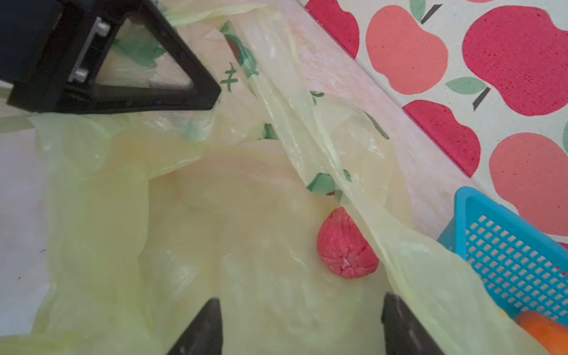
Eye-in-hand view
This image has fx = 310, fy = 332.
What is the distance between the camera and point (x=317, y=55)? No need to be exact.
Estimated at 622 mm.
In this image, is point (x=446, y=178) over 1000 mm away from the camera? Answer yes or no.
no
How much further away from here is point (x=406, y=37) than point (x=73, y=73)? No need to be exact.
I'd say 461 mm.
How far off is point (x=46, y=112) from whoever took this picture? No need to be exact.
Point (x=46, y=112) sits about 140 mm away.
